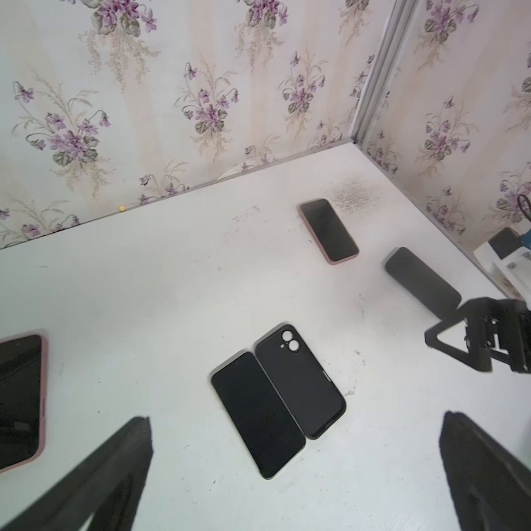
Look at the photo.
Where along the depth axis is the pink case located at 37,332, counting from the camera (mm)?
422 mm

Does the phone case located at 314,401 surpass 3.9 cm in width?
yes

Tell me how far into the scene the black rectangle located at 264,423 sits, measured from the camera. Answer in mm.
409 mm

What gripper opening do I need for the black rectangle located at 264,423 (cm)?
6.9 cm

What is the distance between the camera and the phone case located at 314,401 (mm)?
437 mm

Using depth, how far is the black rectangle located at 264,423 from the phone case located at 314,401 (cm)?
7.7 cm

